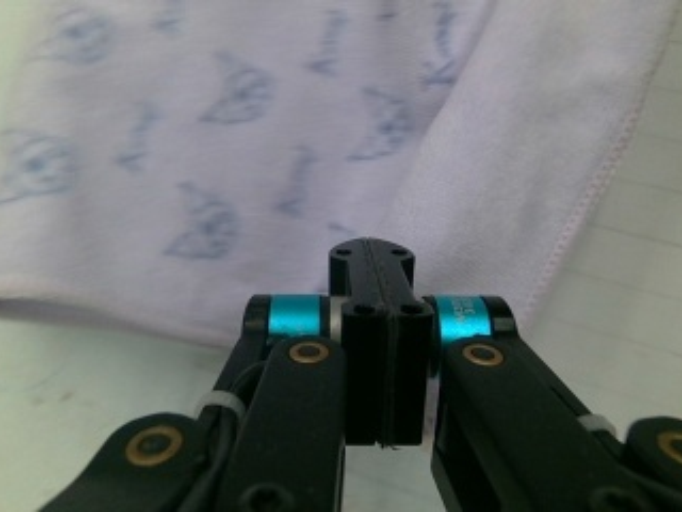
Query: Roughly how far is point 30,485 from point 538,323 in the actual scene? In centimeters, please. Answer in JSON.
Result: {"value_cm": 22.2}
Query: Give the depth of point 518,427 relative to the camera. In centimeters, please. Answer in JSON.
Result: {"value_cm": 5.9}
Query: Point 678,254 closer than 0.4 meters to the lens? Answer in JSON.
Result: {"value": true}
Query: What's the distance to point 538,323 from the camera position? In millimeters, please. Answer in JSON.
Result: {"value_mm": 179}
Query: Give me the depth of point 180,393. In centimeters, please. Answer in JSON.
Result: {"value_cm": 19.0}
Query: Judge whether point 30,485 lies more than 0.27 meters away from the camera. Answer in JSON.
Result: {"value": false}
